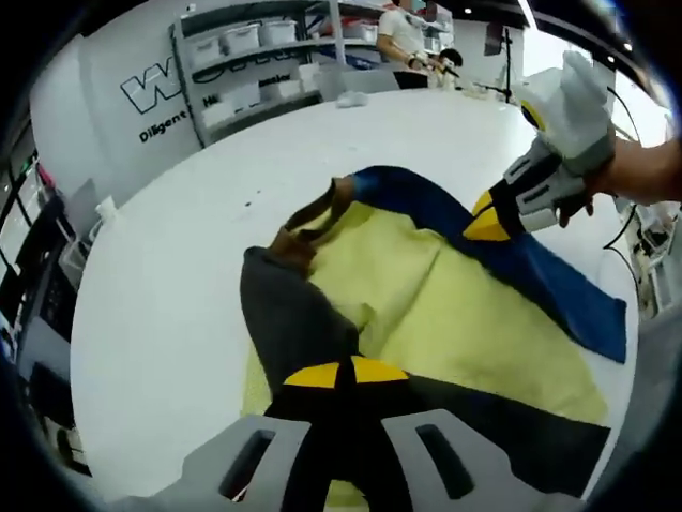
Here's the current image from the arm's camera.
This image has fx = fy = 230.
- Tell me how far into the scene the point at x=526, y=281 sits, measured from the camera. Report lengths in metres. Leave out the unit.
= 0.161
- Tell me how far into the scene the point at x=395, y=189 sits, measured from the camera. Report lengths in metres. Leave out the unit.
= 0.241
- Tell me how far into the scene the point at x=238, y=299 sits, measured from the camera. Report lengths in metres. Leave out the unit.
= 0.206
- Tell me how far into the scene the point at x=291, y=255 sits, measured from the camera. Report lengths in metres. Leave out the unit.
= 0.197
